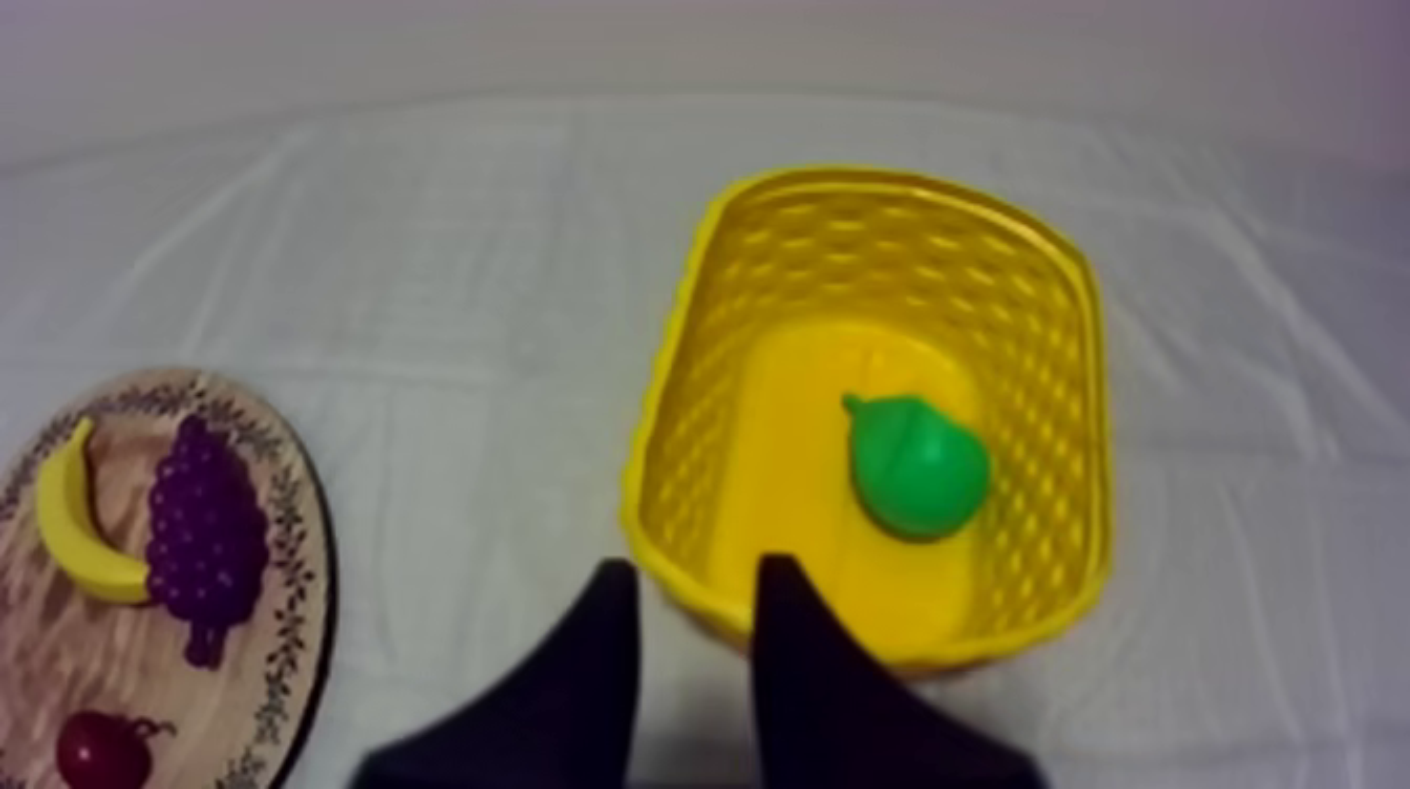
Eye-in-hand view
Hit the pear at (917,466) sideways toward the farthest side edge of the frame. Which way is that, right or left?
left
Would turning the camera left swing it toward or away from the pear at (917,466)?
away from
